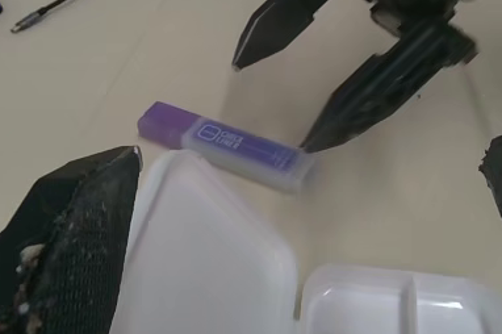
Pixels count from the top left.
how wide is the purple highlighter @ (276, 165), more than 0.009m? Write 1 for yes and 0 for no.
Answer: 1
